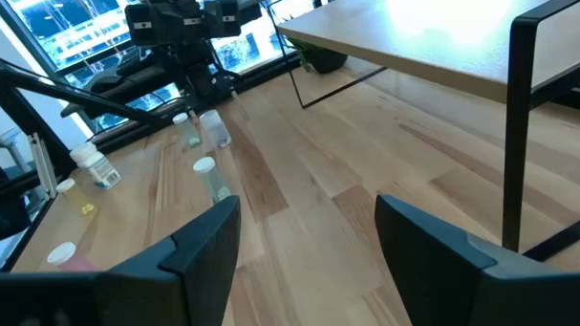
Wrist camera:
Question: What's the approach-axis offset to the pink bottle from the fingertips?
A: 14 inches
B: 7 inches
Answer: B

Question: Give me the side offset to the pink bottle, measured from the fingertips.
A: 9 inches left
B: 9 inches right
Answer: A

